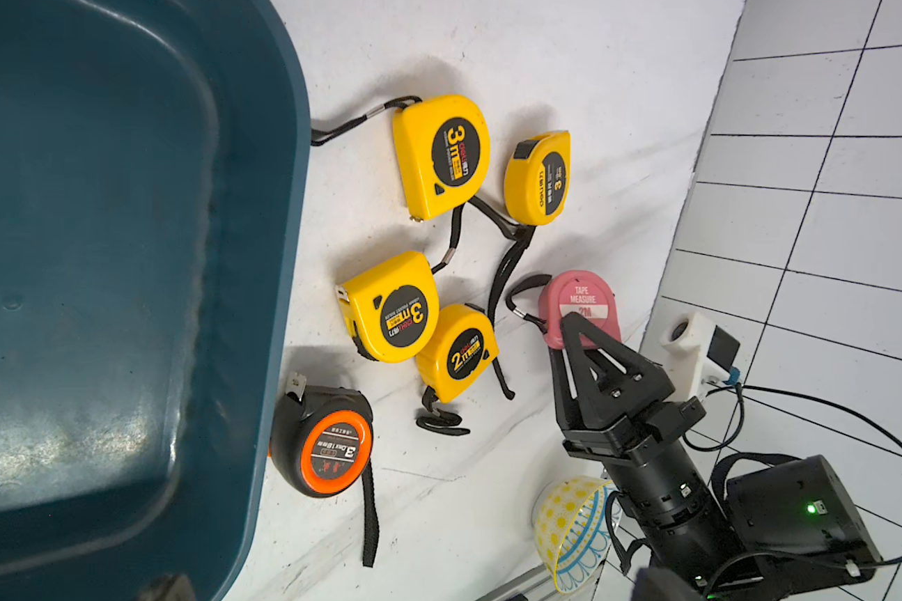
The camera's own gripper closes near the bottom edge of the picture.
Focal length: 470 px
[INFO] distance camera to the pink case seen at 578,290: 35.8 centimetres
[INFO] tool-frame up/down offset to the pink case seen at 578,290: 5.2 centimetres down
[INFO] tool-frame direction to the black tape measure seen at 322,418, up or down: down
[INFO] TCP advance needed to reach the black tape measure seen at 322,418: 13.9 centimetres
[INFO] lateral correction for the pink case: right
